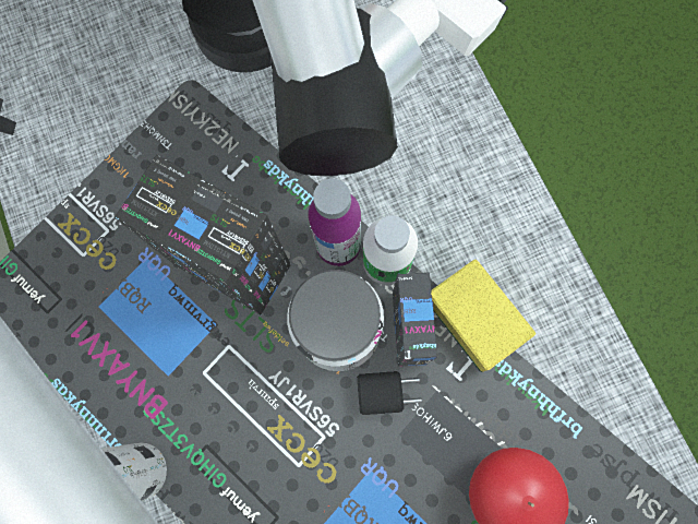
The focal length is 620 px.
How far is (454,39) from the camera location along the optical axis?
53.3cm

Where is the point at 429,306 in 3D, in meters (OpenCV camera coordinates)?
(0.068, 0.038, 0.536)

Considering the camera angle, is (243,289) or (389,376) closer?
(243,289)

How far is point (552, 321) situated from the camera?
62.3cm

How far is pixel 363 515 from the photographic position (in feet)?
1.912

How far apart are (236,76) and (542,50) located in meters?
1.039

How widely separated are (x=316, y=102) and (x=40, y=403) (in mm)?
306

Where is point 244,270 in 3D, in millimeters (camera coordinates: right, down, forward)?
(-83, 7, 494)

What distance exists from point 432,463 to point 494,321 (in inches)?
5.75

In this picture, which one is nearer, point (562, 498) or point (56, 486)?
point (56, 486)

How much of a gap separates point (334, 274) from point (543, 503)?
25.3cm

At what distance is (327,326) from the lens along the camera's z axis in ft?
1.727

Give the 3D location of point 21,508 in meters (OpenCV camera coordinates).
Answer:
(-0.097, 0.073, 0.181)

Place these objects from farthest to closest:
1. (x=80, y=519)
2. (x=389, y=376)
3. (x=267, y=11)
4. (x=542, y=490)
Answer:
1. (x=389, y=376)
2. (x=542, y=490)
3. (x=267, y=11)
4. (x=80, y=519)

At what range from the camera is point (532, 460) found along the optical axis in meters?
0.533

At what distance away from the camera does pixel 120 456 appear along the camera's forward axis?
501 mm

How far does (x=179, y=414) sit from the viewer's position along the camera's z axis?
23.90 inches

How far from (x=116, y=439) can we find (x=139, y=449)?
0.062 meters

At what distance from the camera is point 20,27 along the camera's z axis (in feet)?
2.339

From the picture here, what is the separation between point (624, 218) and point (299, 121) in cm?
114.2

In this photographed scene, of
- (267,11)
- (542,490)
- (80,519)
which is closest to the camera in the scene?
(80,519)

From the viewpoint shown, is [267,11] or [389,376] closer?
[267,11]

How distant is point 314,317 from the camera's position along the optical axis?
1.734 feet
